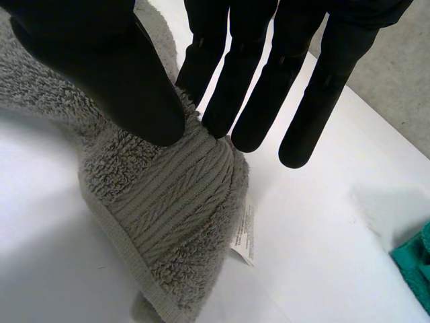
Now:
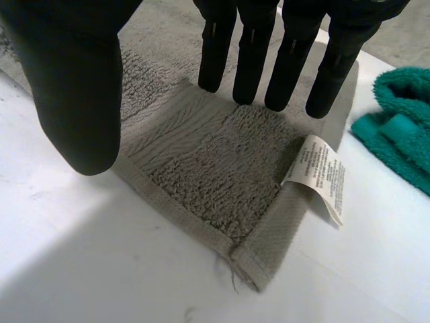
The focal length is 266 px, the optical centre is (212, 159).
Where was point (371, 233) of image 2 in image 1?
out of view
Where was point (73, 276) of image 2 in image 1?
out of view
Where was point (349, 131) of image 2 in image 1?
[389, 253]
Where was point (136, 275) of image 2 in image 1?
out of view
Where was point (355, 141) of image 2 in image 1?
[391, 264]
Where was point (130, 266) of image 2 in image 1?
out of view
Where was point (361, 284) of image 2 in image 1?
out of view
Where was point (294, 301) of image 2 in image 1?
out of view
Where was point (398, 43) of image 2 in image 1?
out of view
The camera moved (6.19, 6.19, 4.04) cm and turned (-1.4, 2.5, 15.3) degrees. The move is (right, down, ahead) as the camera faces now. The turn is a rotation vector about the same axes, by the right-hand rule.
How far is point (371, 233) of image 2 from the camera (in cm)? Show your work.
Match in image 1: out of view, so can't triangulate
Depth ≈ 14.9 cm
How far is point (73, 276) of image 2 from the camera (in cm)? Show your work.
Match in image 1: out of view, so can't triangulate
Depth ≈ 8.7 cm
